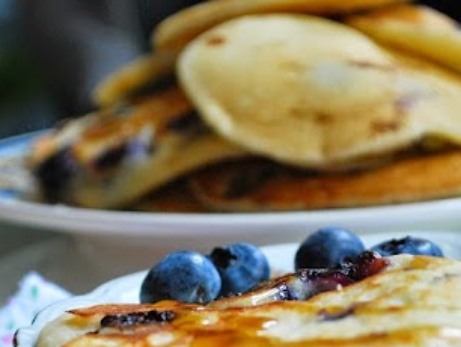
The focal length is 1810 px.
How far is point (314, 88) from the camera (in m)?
0.544
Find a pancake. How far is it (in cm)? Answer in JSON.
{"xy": [294, 341], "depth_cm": 32.8}
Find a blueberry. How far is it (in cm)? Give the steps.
Pixel: (181, 279)
Opposite edges: (142, 284), (217, 275)
Span in pixels = sqrt((217 - 142)^2 + (284 - 275)^2) = 76 px
Real span ≈ 1.7 cm
Distance = focal length * real span / span in pixels = 1810 * 1.7 / 76 = 40.5 cm
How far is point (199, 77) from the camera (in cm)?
56.1
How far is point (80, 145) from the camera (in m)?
0.596
